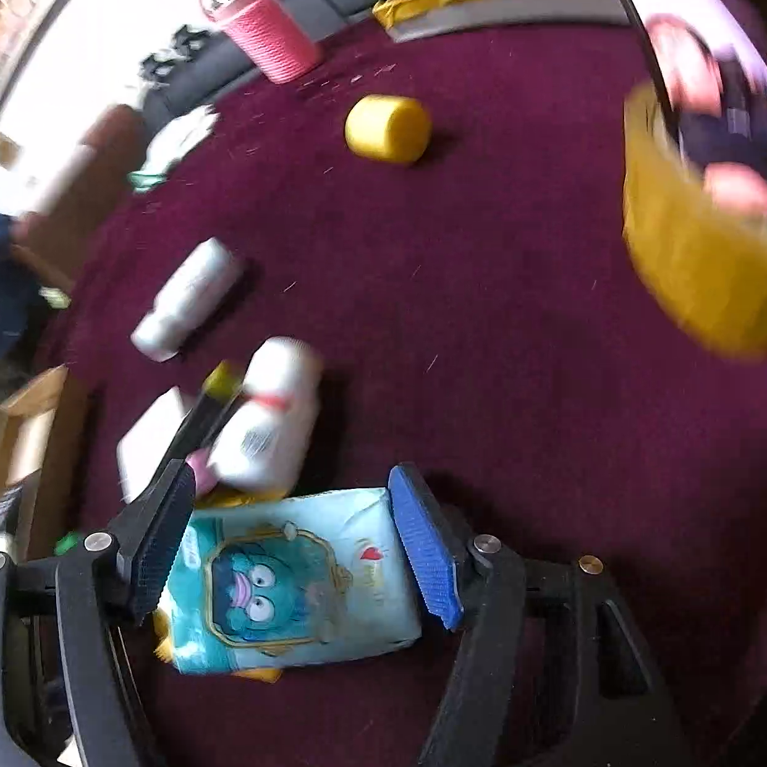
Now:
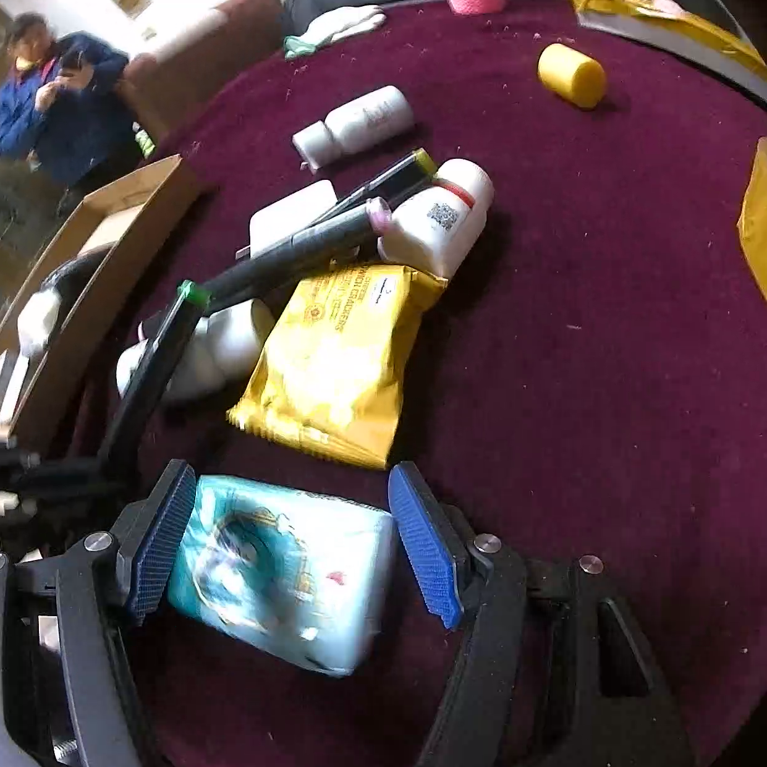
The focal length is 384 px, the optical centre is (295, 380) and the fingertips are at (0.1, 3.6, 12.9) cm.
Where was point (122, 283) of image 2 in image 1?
[57, 499]
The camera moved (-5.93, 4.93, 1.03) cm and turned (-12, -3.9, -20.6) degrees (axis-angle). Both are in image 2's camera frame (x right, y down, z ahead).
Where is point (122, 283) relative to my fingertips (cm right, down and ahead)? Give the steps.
Same point in image 1: (57, 499)
Lens distortion: too large to triangulate
Estimated depth ~ 25.8 cm
Right of the camera ~ -12.8 cm
Down from the camera ~ -7.2 cm
From the fingertips = (right, down, depth) - fingertips = (-12.8, -7.2, 25.8) - (0.1, 3.6, 12.9) = (-12.9, -10.8, 12.9) cm
Would closing now pinch that exact spot? no
